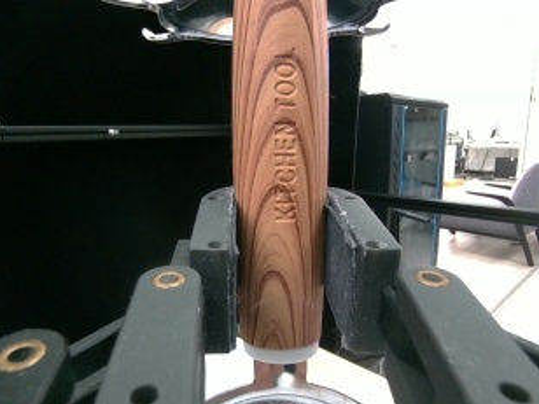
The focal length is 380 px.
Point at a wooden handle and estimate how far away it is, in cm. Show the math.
Pixel: (279, 74)
Edge pixels: (235, 174), (326, 174)
Span in the image = 326 − 235 = 91 px
Physical span ≈ 2.4 cm
Distance = focal length × physical span ÷ span in the image = 380 × 2.4 ÷ 91 = 10.0 cm
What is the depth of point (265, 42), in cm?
9.1
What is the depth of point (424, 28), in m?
4.352
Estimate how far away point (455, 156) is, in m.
4.448
